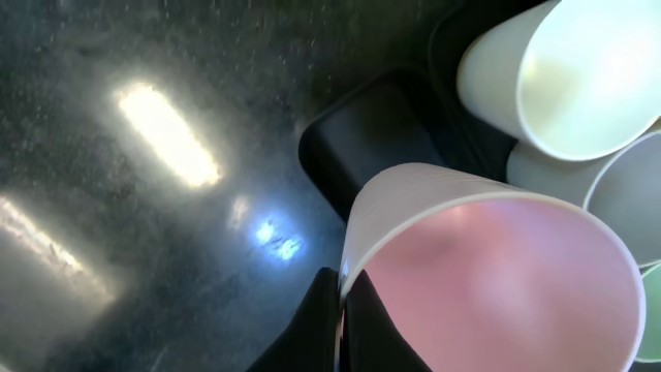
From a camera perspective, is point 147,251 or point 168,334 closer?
point 147,251

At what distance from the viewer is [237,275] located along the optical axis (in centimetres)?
24.9

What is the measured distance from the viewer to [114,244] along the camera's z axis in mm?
232

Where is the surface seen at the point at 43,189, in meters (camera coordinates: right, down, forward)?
(-0.182, 0.002, 0.216)

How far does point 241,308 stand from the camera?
0.258 m

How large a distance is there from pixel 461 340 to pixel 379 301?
70mm

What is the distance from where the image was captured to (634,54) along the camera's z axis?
0.144m

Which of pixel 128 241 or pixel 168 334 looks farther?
pixel 168 334

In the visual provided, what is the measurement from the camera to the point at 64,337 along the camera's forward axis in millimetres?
249

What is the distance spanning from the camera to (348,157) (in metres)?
0.229

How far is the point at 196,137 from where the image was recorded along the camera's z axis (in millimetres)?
218

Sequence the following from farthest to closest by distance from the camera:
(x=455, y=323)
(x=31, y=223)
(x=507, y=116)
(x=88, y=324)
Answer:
(x=88, y=324), (x=31, y=223), (x=507, y=116), (x=455, y=323)

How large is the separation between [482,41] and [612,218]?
0.130m

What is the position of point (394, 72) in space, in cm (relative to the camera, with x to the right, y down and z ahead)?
(4.6, -7.4, 21.8)

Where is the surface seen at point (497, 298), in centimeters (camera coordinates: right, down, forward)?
(6.6, 4.2, 12.6)

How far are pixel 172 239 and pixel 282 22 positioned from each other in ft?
0.534

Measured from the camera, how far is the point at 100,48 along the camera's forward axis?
196 mm

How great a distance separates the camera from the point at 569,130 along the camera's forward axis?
157mm

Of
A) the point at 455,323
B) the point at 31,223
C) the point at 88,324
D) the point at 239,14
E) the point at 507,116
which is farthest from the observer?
the point at 88,324

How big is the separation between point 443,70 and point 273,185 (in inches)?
5.40

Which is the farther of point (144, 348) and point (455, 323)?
point (144, 348)

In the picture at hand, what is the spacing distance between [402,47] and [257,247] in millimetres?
170

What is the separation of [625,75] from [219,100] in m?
0.211
